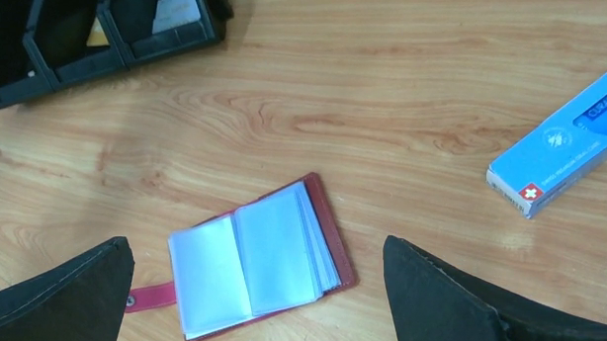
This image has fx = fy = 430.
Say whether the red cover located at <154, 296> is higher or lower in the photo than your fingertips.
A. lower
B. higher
A. lower
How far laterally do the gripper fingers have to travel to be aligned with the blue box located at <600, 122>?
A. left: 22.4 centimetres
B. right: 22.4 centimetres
B. right: 22.4 centimetres
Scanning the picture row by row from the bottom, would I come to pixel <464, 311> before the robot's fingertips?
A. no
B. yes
B. yes
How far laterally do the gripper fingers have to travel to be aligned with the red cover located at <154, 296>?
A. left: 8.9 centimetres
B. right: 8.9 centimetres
A. left: 8.9 centimetres
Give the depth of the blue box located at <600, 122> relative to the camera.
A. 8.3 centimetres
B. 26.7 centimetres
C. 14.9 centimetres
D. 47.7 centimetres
B. 26.7 centimetres
